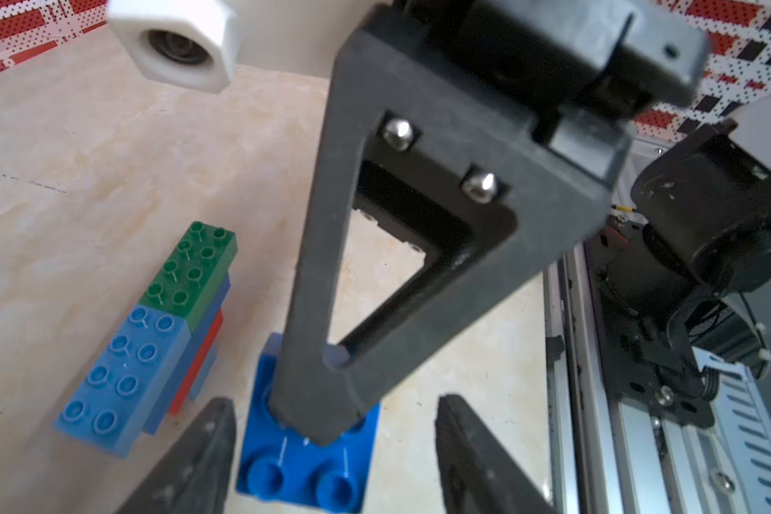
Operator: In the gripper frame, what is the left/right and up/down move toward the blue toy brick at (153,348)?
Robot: Move the gripper 9.6 cm to the left and 6.6 cm down.
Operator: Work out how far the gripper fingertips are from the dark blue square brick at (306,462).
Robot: Around 1.2 cm, I'd say.
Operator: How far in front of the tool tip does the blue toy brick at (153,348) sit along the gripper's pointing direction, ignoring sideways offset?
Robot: Around 8.2 cm to go.
